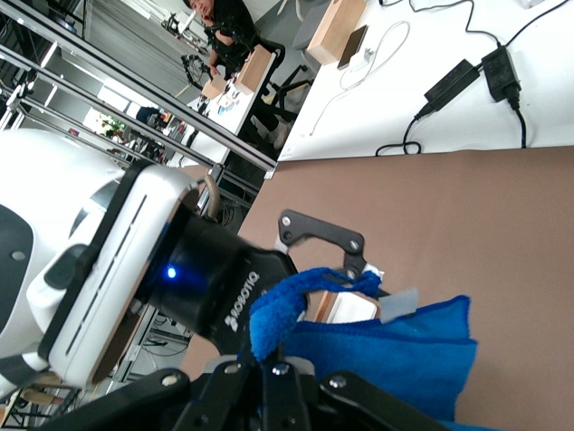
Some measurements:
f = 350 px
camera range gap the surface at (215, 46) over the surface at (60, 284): 199.6 centimetres.
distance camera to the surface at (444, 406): 17.6 centimetres.
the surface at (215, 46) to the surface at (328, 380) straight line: 236.2 centimetres.
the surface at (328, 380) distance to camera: 11.1 centimetres.
